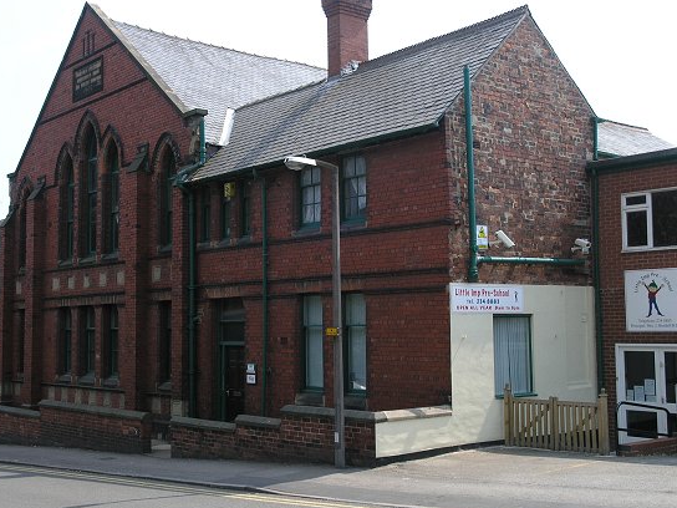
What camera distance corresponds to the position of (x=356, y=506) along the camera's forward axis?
11477 millimetres

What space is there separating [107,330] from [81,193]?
4.53 meters

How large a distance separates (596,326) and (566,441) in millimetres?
3982

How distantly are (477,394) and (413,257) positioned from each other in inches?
112

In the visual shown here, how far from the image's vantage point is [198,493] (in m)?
13.2

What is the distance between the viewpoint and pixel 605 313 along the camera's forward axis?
1917 cm

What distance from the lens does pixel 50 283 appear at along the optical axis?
2842 centimetres

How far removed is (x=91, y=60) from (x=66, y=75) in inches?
70.0

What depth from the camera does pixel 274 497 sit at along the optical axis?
1252 centimetres

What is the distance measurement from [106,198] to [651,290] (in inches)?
617

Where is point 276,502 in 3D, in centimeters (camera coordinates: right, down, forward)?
(-85, 341, 1201)

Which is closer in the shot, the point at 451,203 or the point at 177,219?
the point at 451,203

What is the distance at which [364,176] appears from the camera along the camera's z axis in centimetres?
1819

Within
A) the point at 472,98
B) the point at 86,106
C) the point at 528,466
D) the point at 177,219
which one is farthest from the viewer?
the point at 86,106

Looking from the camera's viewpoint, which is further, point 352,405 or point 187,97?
point 187,97

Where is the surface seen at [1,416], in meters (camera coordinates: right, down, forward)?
(-9.82, 4.74, 25.30)

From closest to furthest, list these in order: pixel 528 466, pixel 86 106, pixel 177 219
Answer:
pixel 528 466, pixel 177 219, pixel 86 106

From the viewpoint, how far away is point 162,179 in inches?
942

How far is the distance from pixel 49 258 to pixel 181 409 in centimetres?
946

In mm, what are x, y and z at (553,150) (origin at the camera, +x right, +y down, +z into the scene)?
(4638, -2247, 18963)

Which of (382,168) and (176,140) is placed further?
(176,140)

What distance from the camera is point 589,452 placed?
15.5m

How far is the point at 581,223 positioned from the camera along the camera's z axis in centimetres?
1935
